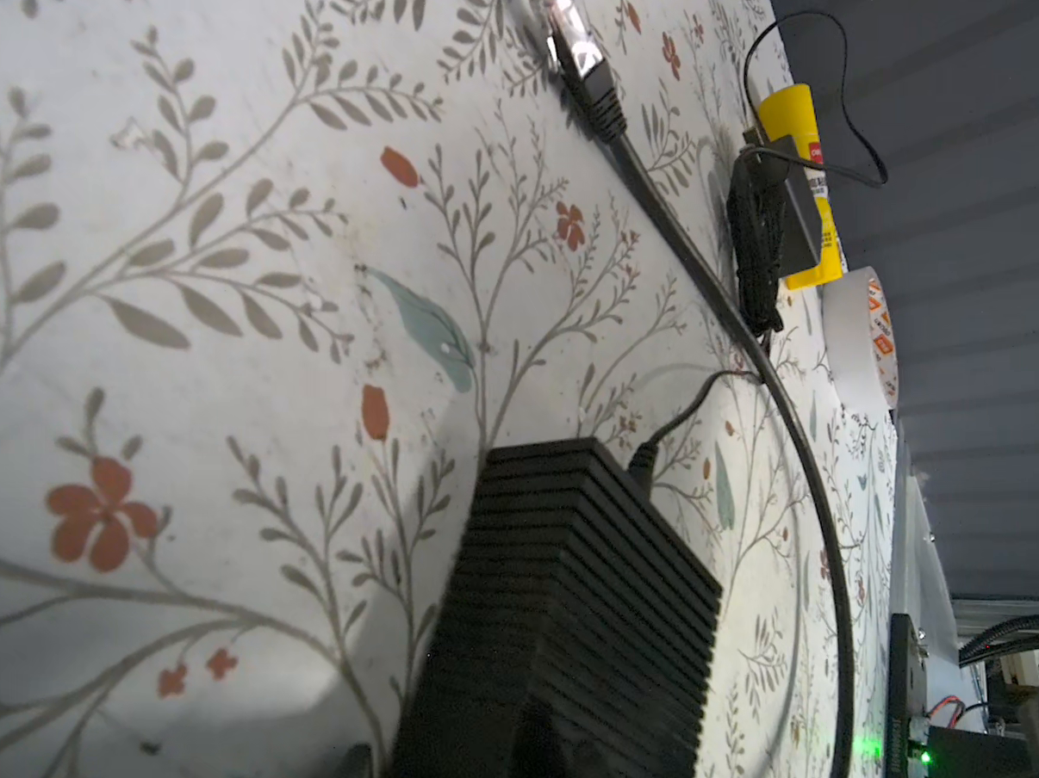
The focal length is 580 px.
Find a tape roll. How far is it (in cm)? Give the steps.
Position in the image: (862, 333)
Edge pixels: (848, 273), (872, 420)
Size in the image = √((872 − 848)² + (420 − 273)²) = 149 px
Real size ≈ 9.3 cm
Depth = focal length × real size ÷ size in the image = 580 × 9.3 ÷ 149 = 36.2 cm
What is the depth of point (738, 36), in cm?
31.6
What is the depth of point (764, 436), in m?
0.269
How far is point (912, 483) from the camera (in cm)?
55.4
